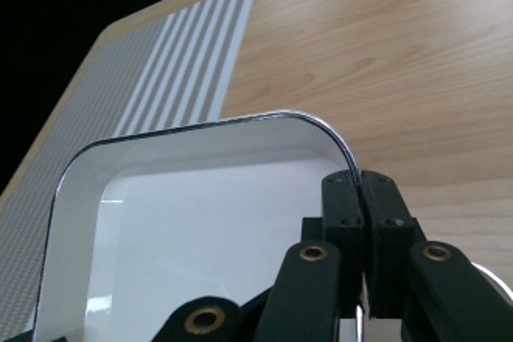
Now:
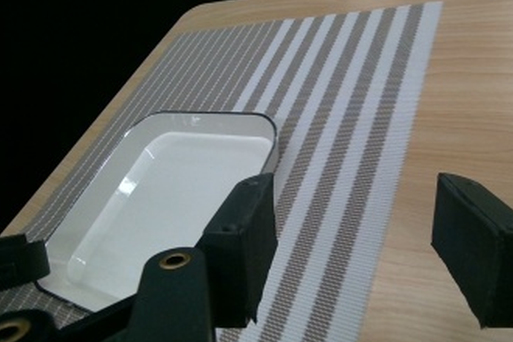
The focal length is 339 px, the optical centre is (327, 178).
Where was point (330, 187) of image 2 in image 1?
[196, 95]
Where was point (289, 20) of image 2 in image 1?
[173, 14]
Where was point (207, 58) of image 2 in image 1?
[120, 55]
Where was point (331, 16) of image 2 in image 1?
[197, 4]
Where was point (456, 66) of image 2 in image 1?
[264, 10]
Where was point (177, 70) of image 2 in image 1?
[101, 69]
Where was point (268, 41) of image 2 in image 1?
[159, 31]
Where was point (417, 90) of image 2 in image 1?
[243, 30]
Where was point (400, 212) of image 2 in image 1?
[231, 92]
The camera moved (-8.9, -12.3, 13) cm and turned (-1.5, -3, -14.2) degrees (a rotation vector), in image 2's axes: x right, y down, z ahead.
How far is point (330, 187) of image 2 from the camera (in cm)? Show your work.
Match in image 1: (196, 95)
Lens distortion: small
With the camera's turn undone = (196, 95) rotated by (1.5, 3, 14.2) degrees = (240, 60)
Parallax in y = 60 - 187 = -127 px
Pixels from centre = 60 - 178 = -118 px
Depth = (focal length * move down - pixels from centre * move ahead) / parallax = (339 * (-12.3) - (-118) * 13) / (-127) = (-4169.7 - (-1534)) / (-127) = -2635.7 / (-127) = 20.8 cm
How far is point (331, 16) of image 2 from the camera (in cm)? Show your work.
Match in image 1: (197, 4)
Lens distortion: small
With the camera's turn undone = (197, 4) rotated by (1.5, 3, 14.2) degrees = (262, -29)
Parallax in x = 262 - 331 = -69 px
Pixels from centre = 262 - 327 = -65 px
Depth = (focal length * move right - pixels from centre * move ahead) / parallax = (339 * (-8.9) - (-65) * 13) / (-69) = (-3017.1 - (-845)) / (-69) = -2172.1 / (-69) = 31.5 cm
